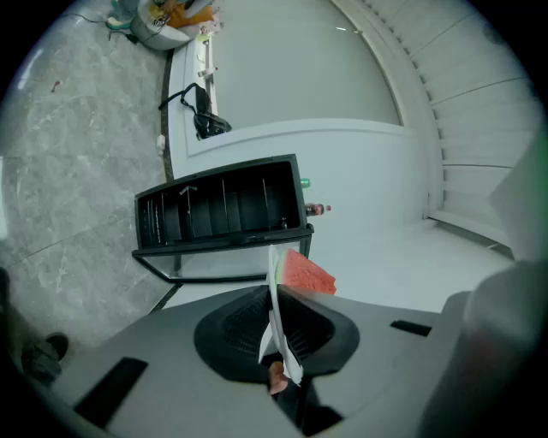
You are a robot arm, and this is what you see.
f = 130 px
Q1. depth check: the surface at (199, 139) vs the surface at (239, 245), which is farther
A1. The surface at (199, 139).

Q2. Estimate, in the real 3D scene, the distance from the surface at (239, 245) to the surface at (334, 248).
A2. Approx. 32.1in.

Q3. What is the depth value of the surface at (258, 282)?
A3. Approx. 31.0in.

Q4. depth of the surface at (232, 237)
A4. Approx. 22.0in.

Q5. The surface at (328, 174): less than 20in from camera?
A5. No.

